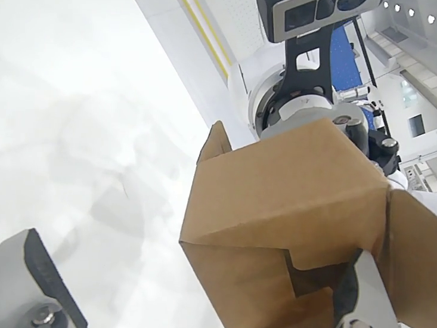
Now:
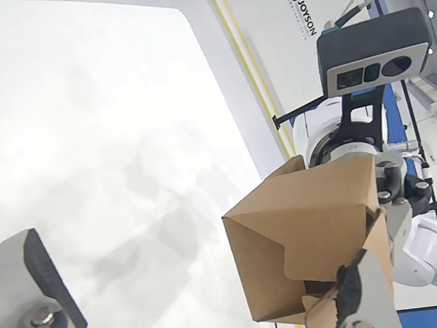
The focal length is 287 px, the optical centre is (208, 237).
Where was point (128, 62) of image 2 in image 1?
[42, 20]
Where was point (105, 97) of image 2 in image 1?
[15, 61]
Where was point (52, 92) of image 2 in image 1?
out of view
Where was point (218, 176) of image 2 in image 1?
[167, 145]
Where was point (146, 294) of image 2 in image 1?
[89, 281]
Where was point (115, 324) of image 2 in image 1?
hidden
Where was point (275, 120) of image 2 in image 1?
hidden
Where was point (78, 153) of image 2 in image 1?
out of view
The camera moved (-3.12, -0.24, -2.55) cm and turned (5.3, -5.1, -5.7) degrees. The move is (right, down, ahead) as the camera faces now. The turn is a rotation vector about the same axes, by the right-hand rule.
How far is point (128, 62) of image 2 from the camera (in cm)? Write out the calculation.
In image 1: (42, 20)
Lens distortion: too large to triangulate
Depth: about 38.8 cm
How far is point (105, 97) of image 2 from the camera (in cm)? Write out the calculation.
In image 1: (15, 61)
Lens distortion: too large to triangulate
Depth: about 34.0 cm
